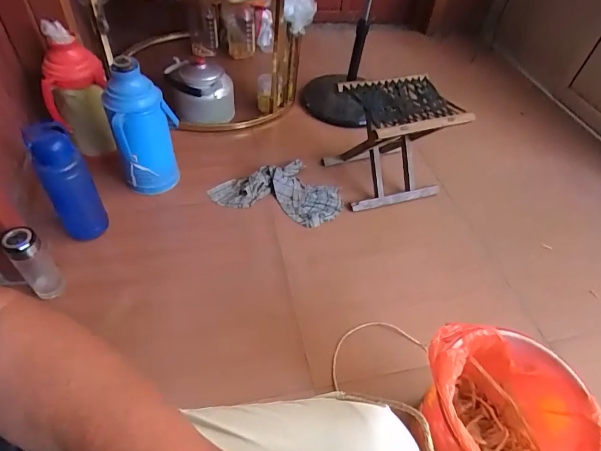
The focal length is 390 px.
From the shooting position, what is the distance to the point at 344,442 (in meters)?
0.351

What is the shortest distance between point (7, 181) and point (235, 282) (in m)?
0.585

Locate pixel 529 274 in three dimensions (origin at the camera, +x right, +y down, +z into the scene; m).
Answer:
(0.654, 0.139, 1.109)

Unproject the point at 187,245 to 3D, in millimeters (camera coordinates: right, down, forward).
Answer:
(-325, 59, 1118)

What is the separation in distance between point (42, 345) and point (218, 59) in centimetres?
164.2

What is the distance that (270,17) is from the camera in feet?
5.651

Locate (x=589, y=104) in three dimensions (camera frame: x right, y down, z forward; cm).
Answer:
(120.6, -50.7, 162.0)

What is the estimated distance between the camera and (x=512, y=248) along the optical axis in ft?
3.810

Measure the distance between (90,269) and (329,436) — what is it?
86.7cm

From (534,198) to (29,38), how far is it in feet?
5.101

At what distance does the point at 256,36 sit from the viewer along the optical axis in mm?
1900

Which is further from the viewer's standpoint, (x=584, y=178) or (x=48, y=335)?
(x=584, y=178)

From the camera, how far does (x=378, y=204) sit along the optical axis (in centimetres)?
121.5

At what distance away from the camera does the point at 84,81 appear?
0.994 metres

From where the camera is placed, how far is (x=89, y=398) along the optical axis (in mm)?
258

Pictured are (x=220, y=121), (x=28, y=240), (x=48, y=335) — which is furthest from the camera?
(x=220, y=121)

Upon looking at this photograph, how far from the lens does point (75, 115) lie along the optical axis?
105.2cm

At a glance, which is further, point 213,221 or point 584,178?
point 584,178

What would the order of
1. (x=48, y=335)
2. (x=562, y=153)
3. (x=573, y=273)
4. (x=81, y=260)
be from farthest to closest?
(x=562, y=153)
(x=573, y=273)
(x=81, y=260)
(x=48, y=335)

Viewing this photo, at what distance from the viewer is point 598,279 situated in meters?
1.105

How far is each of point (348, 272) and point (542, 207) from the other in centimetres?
72.4

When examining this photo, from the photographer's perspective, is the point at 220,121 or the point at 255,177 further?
the point at 220,121

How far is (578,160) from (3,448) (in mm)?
1821
